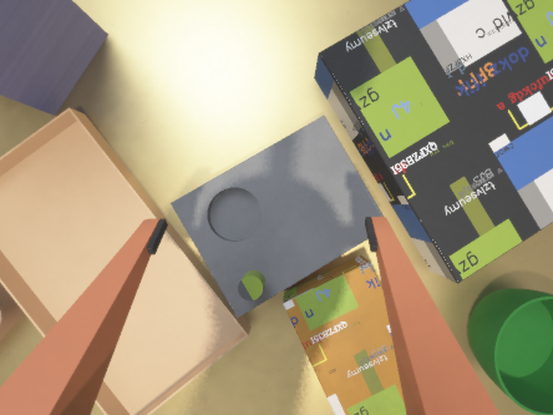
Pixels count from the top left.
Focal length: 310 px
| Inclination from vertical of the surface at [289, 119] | 90 deg |
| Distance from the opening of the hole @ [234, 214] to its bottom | 0.008 metres |
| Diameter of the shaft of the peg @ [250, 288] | 0.016 metres |
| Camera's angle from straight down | 3 deg |
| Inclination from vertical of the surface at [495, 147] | 90 deg |
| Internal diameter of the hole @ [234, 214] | 0.039 metres |
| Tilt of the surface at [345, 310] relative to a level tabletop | 0 deg |
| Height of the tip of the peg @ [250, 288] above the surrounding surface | 0.018 metres |
